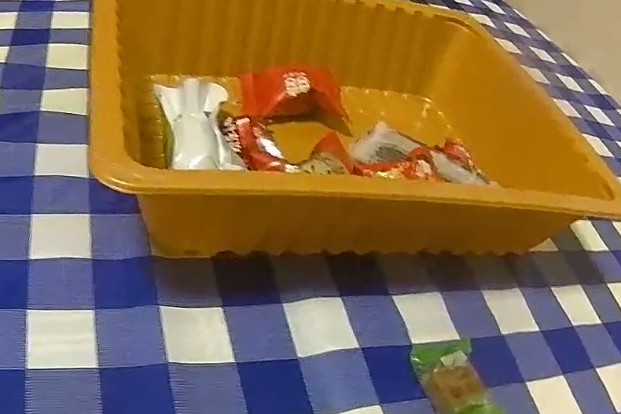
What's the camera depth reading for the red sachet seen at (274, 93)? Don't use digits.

thirty-four centimetres

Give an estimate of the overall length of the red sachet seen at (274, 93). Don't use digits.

six centimetres

